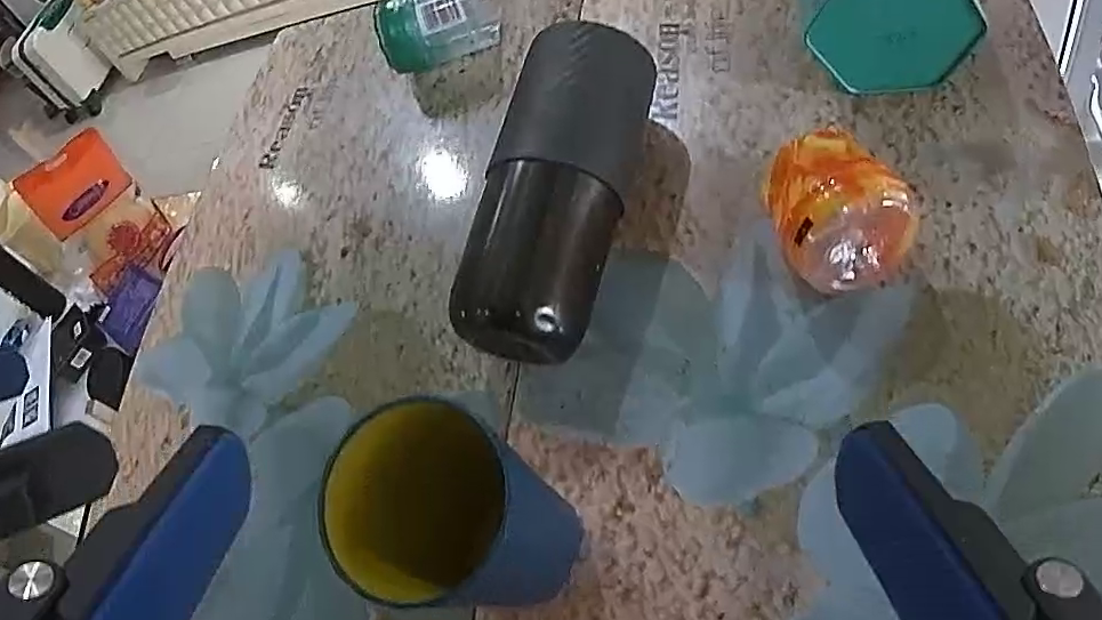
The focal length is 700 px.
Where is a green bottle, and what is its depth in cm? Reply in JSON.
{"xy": [433, 22], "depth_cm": 48.0}
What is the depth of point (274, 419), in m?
0.404
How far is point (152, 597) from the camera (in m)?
0.075
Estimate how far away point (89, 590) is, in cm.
6.5
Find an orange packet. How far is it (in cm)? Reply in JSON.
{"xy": [837, 210], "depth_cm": 28.4}
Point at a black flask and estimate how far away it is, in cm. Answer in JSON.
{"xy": [547, 201], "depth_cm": 33.5}
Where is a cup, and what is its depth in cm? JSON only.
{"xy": [439, 507], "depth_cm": 28.4}
